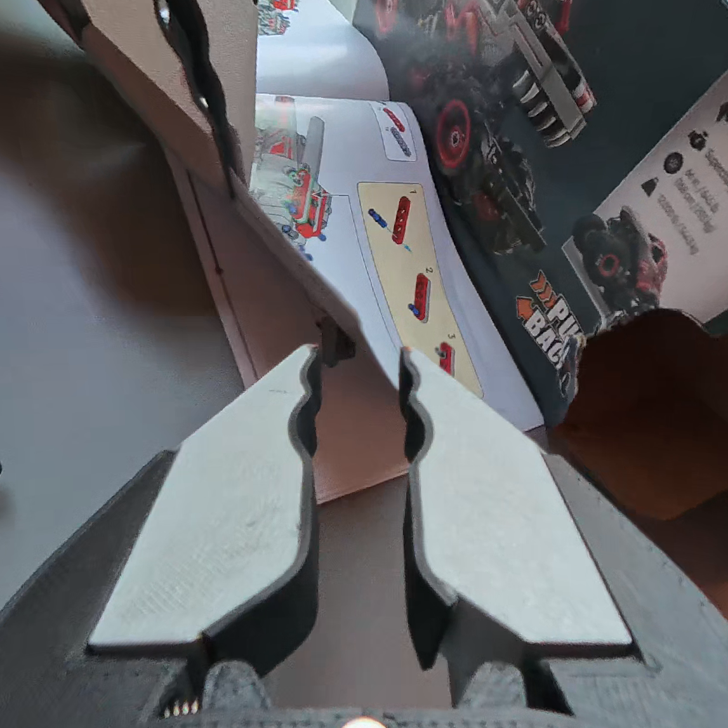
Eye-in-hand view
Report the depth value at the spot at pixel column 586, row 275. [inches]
The spot at pixel column 586, row 275 sits about 7.7 inches away.

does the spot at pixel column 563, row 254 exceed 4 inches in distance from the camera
yes

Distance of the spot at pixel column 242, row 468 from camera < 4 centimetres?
no

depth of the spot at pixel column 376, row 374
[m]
0.225 metres from the camera.

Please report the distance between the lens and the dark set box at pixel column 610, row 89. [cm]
Estimated at 17.3 centimetres.

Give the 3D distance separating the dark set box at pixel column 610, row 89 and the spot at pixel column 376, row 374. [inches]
I get 5.1 inches.

